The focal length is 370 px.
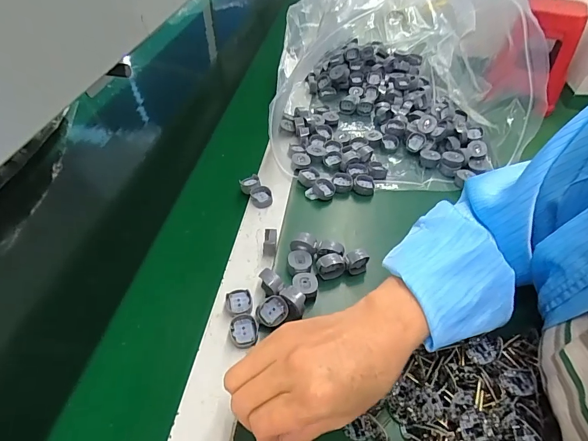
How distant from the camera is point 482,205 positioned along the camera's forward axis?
338 mm

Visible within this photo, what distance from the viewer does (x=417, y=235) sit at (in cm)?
33.8

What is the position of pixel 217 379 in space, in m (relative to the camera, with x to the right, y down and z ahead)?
(-0.066, 0.136, 0.317)

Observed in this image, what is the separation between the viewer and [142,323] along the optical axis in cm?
36.1

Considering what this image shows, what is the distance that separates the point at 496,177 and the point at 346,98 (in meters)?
0.326

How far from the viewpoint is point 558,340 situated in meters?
0.279

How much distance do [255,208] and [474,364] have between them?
284mm

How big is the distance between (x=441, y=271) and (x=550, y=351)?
0.328 ft

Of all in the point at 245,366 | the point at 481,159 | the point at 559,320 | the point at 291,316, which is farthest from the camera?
the point at 481,159

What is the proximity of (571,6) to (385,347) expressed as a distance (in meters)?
2.469

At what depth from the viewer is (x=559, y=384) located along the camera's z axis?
266 mm

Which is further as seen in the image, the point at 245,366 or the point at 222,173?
the point at 222,173

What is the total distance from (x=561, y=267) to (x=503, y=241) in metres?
0.059

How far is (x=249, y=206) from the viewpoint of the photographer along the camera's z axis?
0.462 m

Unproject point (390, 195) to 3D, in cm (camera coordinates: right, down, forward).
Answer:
(12.8, -3.3, 49.0)

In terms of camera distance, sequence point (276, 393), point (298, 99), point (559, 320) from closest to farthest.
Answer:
point (276, 393) → point (559, 320) → point (298, 99)

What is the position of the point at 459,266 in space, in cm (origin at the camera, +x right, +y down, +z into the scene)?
(12.9, 3.6, 28.9)

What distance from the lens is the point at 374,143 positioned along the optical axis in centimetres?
55.4

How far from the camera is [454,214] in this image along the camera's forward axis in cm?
33.3

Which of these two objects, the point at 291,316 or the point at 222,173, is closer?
the point at 291,316

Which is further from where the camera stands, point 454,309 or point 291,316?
point 291,316

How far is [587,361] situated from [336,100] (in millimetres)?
519

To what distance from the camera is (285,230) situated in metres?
0.439
